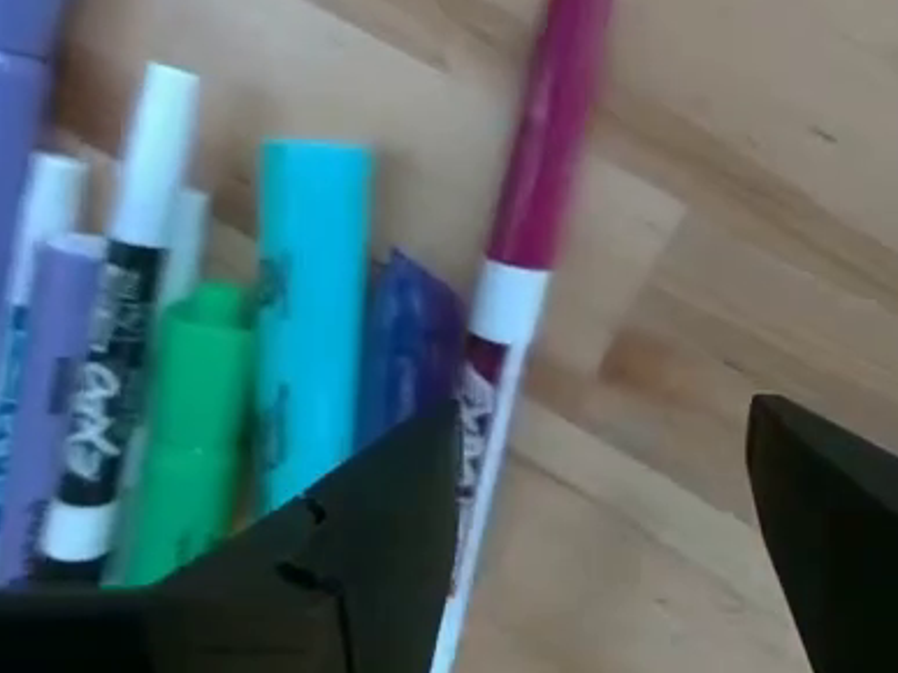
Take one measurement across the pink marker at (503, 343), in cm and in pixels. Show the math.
Physical size ~ 1.1 cm
Edges: (470, 335), (528, 349)
Size in pixels = sqrt((528 - 470)**2 + (349 - 335)**2) = 60 px
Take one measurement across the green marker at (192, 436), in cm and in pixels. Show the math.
Physical size ~ 1.6 cm
Edges: (151, 430), (241, 443)
Size in pixels = sqrt((241 - 151)**2 + (443 - 430)**2) = 91 px
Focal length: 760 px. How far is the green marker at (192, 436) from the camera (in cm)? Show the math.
Distance = focal length * physical size / size in pixels = 760 * 1.6 / 91 = 13.4 cm
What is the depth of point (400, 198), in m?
0.14
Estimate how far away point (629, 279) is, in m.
0.14
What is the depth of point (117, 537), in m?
0.14
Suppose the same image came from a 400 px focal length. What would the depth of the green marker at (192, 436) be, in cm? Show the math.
Distance = focal length * physical size / size in pixels = 400 * 1.6 / 91 = 7.0 cm
